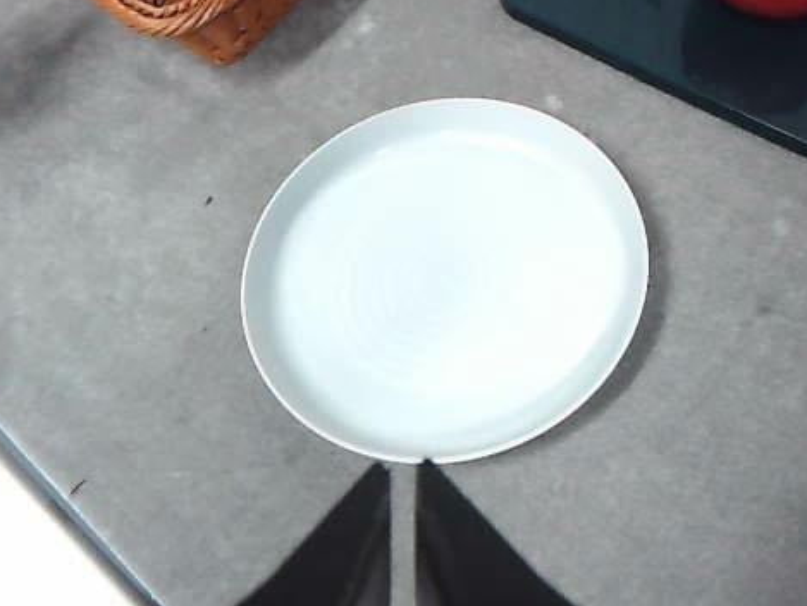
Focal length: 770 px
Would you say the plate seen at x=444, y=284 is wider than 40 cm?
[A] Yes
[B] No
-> B
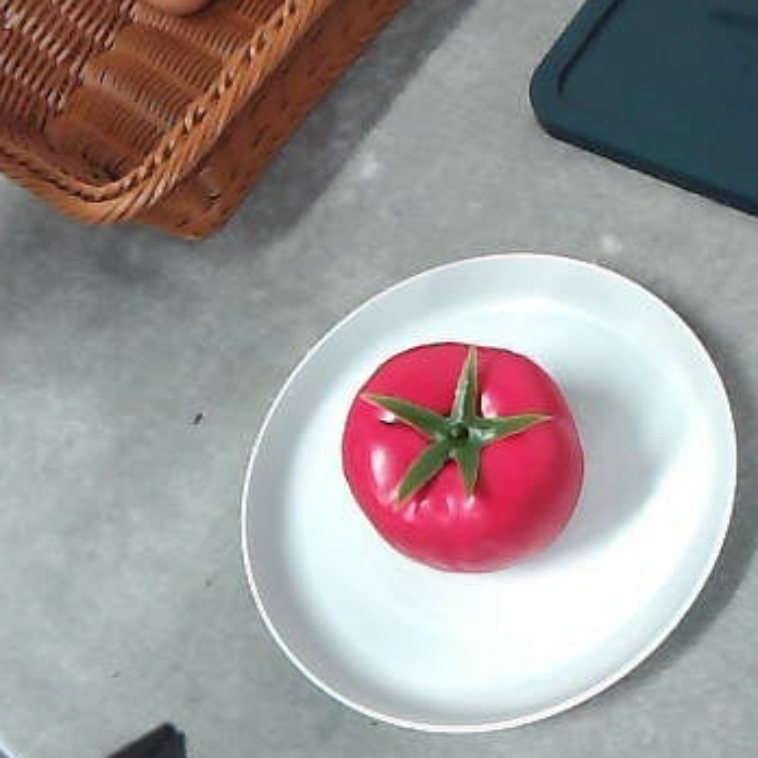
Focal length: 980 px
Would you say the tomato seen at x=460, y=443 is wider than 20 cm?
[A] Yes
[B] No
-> B
